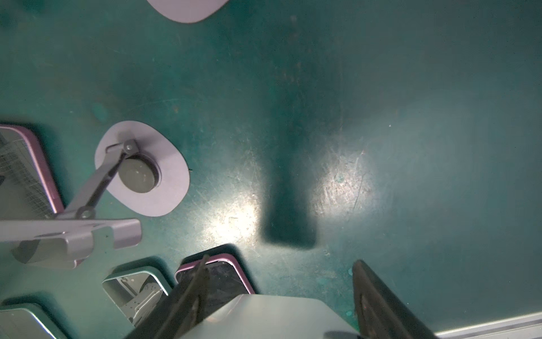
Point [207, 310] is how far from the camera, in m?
0.224 meters

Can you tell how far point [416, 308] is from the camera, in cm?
21.4 centimeters

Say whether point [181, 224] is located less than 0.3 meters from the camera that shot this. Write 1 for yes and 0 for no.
1

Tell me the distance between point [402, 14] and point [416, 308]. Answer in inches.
10.7 inches

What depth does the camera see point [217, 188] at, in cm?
17.7 centimeters

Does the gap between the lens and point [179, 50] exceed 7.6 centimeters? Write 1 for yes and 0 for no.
1

